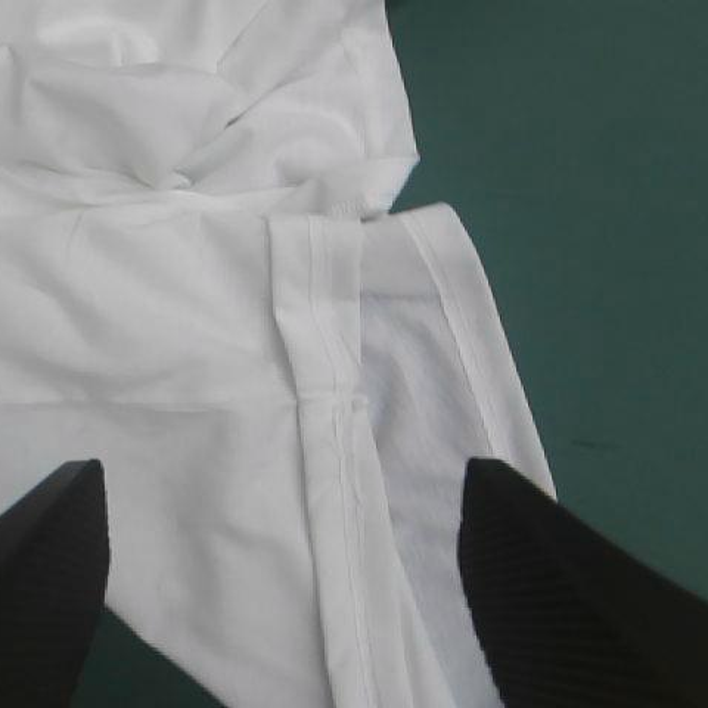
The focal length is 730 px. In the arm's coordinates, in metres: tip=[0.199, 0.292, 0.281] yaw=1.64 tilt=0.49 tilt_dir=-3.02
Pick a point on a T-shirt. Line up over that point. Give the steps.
T-shirt: pixel (96, 295)
Going straight down, the gripper lands at: (284, 452)
Error right in the image ≈ -0.078 m
Error up in the image ≈ 0.062 m
Image right, in the arm's axes = (cos(yaw), sin(yaw)) = (cos(1.64), sin(1.64)) = (-0.069, 0.998)
Image up, in the arm's axes = (-sin(yaw), cos(yaw)) = (-0.998, -0.069)
Move = error right × image right + error up × image up = -0.078 × (-0.069, 0.998) + 0.062 × (-0.998, -0.069) = (-0.056, -0.082) m
Target = tip + move = (0.199, 0.292) + (-0.056, -0.082) = (0.143, 0.210) m
Length of the move = √((-0.056)² + (-0.082)²) = 0.099 m
Lined up already (within 0.02 m)? 0.099 ≥ 0.02, so no
